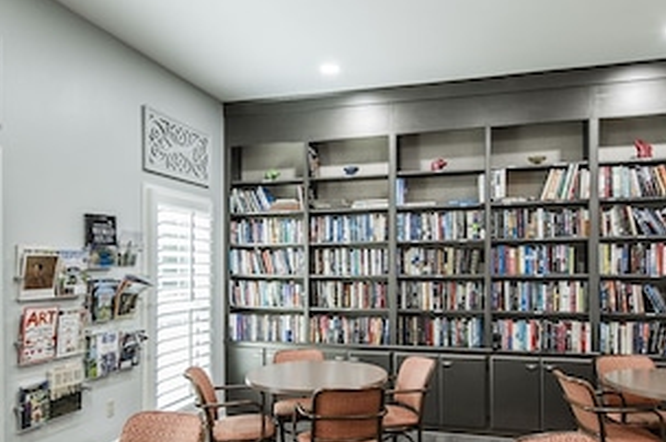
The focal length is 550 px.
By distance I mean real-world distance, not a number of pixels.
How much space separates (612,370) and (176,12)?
12.5ft

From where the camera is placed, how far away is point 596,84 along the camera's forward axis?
4749 millimetres

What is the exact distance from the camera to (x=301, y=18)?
12.5 ft

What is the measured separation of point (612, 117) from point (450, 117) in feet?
4.38

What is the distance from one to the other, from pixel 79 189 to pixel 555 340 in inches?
153

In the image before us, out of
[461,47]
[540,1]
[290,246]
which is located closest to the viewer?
[540,1]

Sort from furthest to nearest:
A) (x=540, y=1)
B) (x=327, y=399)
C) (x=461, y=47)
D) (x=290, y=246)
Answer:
(x=290, y=246), (x=461, y=47), (x=540, y=1), (x=327, y=399)

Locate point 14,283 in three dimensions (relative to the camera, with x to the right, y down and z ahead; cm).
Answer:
(-177, 36, 305)

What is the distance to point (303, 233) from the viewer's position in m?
5.40

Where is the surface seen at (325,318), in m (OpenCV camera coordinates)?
(-0.08, 0.98, 5.36)

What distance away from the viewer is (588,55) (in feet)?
14.8

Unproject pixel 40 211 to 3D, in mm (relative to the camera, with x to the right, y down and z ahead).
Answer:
(-1720, -40, 3269)

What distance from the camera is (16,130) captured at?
3.16 m

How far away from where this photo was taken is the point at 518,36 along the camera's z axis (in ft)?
13.5

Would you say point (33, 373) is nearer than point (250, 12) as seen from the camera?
Yes

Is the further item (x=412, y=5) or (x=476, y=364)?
(x=476, y=364)

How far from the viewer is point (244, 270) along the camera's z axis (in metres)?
5.65

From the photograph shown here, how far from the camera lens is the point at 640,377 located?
3.40 m

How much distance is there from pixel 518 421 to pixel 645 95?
291 centimetres

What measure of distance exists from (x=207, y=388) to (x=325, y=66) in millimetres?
2732

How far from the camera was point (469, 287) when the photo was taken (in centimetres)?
505

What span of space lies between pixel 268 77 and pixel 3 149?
2417 mm

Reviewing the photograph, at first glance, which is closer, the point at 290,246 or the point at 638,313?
the point at 638,313
